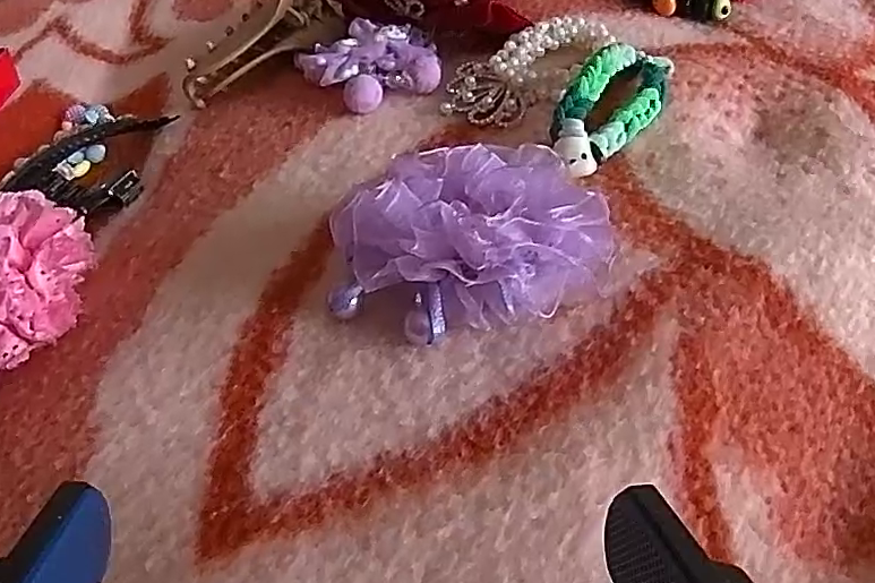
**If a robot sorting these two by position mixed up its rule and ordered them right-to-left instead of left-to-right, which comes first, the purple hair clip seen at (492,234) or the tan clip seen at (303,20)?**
the purple hair clip

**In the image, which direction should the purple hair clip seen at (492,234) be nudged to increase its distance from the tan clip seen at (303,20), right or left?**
right

